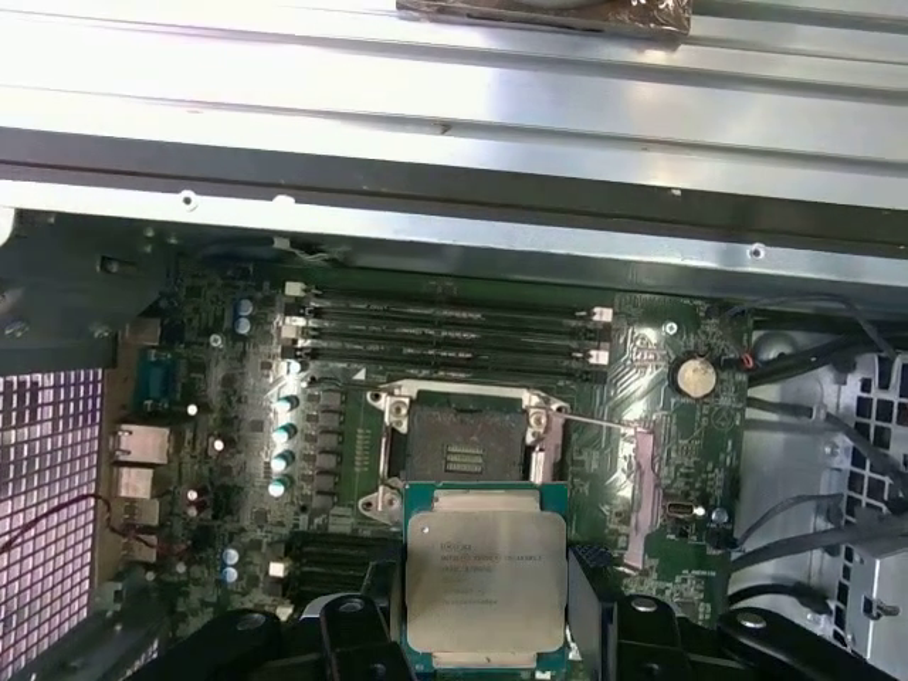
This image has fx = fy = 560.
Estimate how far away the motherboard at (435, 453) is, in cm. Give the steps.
Actual span ≈ 28.6 cm
Edge pixels: (168, 448), (738, 460)
Span in pixels = √((738 - 168)² + (460 - 448)²) = 570 px
Depth = focal length × actual span / span in pixels = 560 × 28.6 / 570 = 28.1 cm
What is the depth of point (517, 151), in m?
0.308
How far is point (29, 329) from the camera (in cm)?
17.4
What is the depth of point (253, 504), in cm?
28.5
